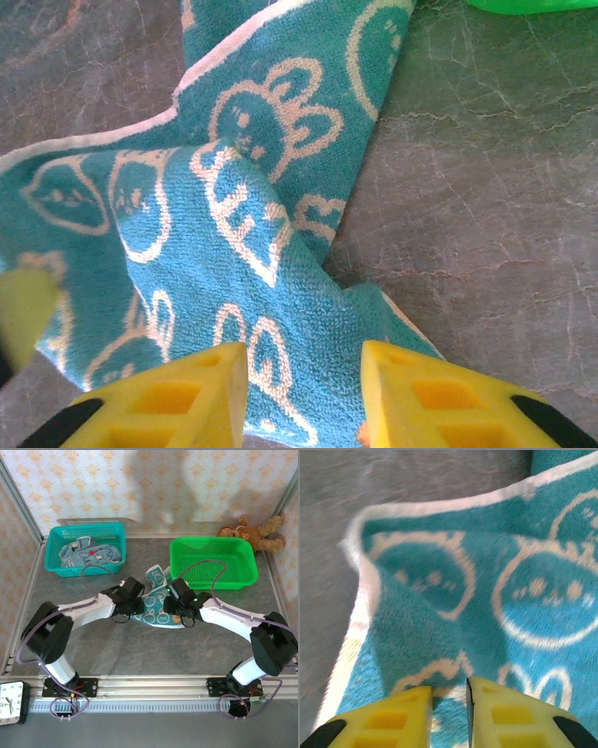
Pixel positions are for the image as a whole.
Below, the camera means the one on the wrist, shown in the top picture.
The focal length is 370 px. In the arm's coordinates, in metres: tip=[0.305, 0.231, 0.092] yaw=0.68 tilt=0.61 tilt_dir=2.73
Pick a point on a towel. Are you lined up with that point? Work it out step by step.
Towel: at (187, 205)
Going straight down, the gripper lands at: (328, 335)
Error right in the picture ≈ -0.052 m
Error up in the picture ≈ 0.045 m
Picture right, in the arm's axes = (cos(yaw), sin(yaw)) = (cos(0.68), sin(0.68)) = (0.778, 0.629)
Picture up, in the arm's axes = (-sin(yaw), cos(yaw)) = (-0.629, 0.778)
Move = error right × picture right + error up × picture up = -0.052 × (0.778, 0.629) + 0.045 × (-0.629, 0.778) = (-0.069, 0.002) m
Goal = tip + move = (0.305, 0.231) + (-0.069, 0.002) = (0.236, 0.233) m
Length of the move = √((-0.069)² + 0.002²) = 0.069 m
Lined up (within 0.02 m)? 0.069 ≥ 0.02, so no
